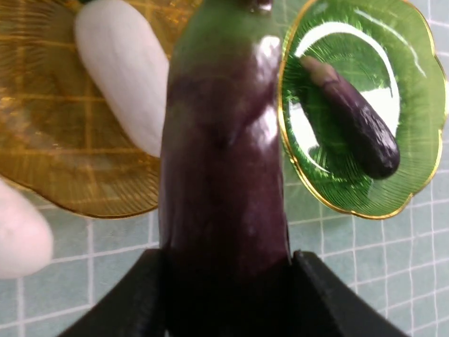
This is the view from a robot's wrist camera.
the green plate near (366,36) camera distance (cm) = 47
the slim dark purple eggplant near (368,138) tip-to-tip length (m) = 0.13
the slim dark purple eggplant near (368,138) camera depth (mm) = 430
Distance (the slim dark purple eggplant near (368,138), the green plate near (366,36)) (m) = 0.12
